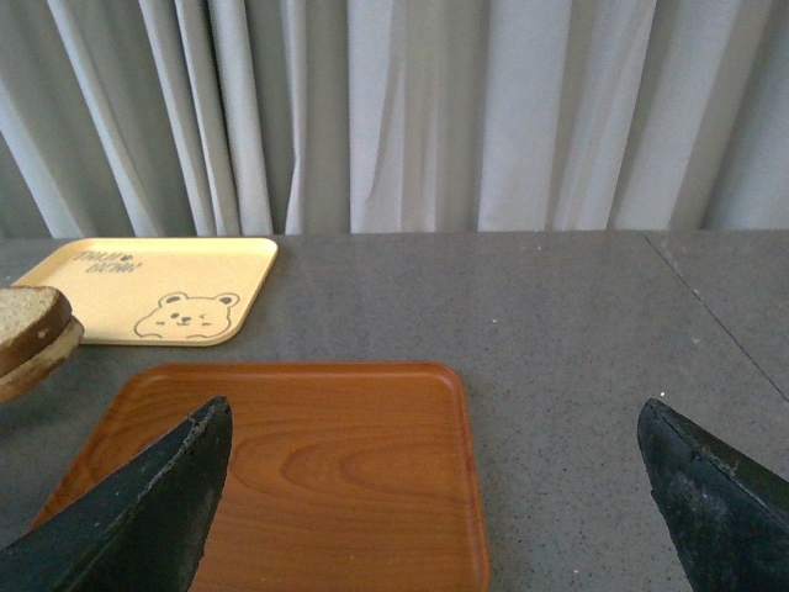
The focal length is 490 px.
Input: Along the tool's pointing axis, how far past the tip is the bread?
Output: Something like 243 mm.
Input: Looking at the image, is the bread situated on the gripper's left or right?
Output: The bread? left.
